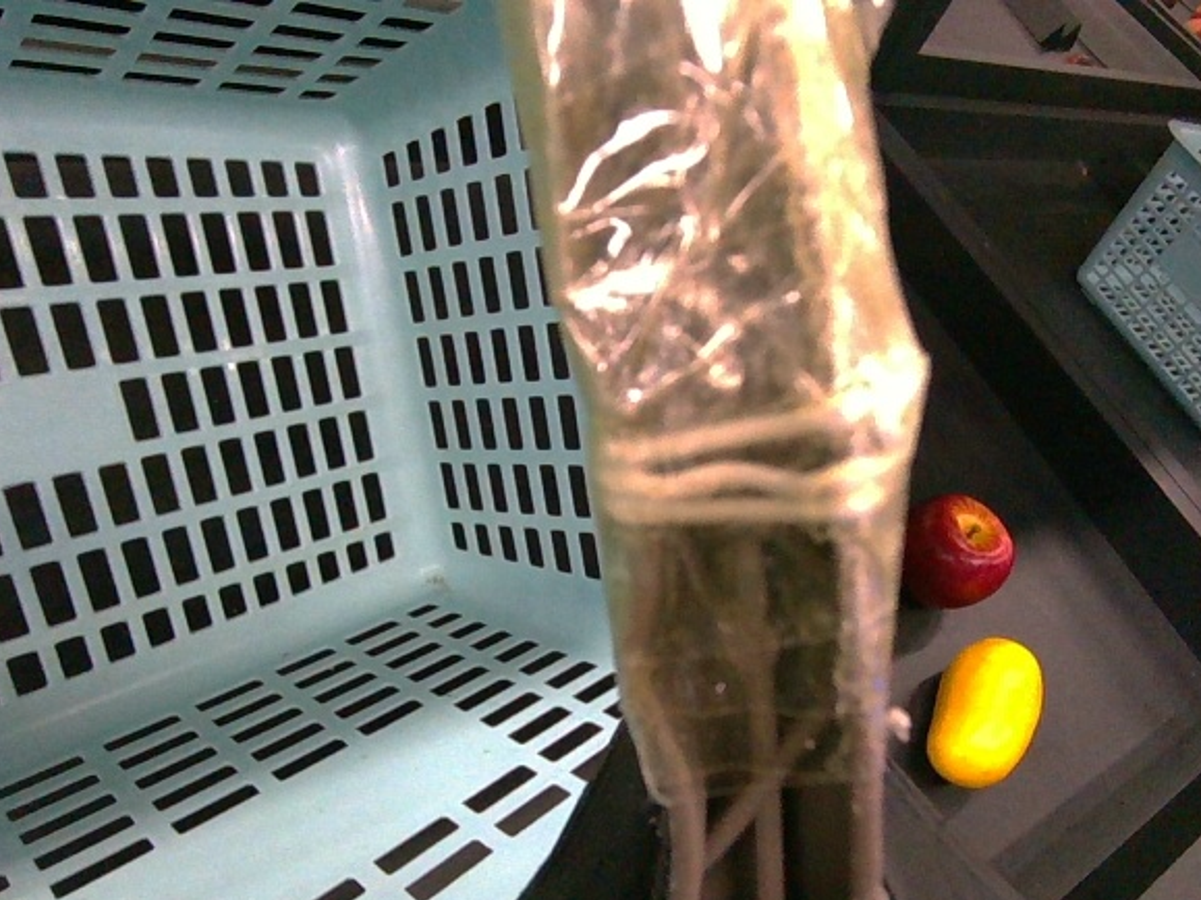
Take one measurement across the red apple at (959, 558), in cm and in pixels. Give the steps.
Physical size ≈ 8.2 cm
Edges: (959, 494), (959, 608)
Size in pixels = 608 - 494 = 114 px
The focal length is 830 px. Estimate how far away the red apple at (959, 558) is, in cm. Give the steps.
Distance = focal length * physical size / size in pixels = 830 * 8.2 / 114 = 59.7 cm
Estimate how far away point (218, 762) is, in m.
0.268
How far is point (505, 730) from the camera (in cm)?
27.6
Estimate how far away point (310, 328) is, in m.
0.316
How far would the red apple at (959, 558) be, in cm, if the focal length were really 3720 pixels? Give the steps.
Distance = focal length * physical size / size in pixels = 3720 * 8.2 / 114 = 267.6 cm
